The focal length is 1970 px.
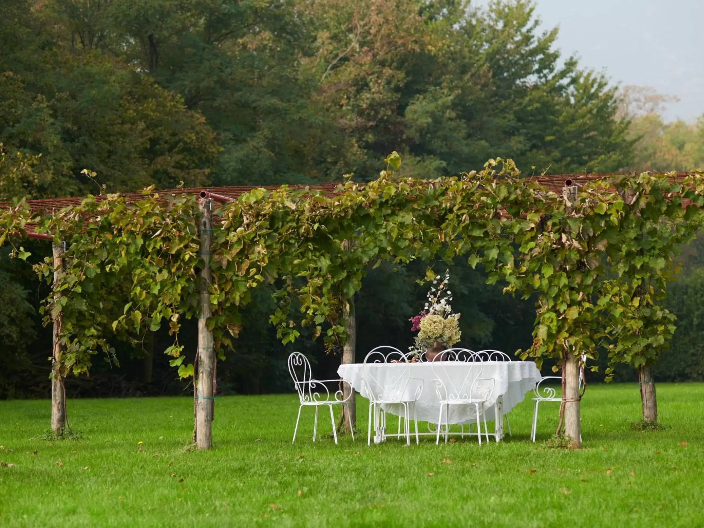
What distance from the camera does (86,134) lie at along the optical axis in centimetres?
3807

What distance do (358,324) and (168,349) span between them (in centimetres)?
3539

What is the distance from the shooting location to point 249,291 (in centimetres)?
1804

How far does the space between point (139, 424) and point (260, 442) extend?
5.52 metres

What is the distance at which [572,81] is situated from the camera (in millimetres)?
67445

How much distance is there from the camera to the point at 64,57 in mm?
40640

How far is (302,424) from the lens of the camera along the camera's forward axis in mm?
24412

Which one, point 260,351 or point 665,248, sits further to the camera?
point 260,351

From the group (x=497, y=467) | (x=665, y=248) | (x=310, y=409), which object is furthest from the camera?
(x=310, y=409)

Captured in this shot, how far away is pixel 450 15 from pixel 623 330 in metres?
47.1

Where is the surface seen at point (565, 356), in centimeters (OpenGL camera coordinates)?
(179, -78, -1647)

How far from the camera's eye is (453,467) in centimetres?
1430

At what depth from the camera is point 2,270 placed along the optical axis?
34047 millimetres

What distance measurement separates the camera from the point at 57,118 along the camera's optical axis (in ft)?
121

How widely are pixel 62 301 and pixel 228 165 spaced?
952 inches

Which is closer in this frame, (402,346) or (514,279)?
(514,279)

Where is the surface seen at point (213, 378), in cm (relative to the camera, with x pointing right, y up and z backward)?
(-121, -100, -1720)

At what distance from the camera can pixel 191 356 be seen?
45.7 m

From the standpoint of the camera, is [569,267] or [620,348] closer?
[569,267]

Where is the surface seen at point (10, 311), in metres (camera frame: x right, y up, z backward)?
(-5.48, -0.77, -31.60)

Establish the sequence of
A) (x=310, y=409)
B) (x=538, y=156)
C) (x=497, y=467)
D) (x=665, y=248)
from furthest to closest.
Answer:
(x=538, y=156) → (x=310, y=409) → (x=665, y=248) → (x=497, y=467)

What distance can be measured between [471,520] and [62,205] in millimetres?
9925

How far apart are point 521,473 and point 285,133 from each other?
1313 inches
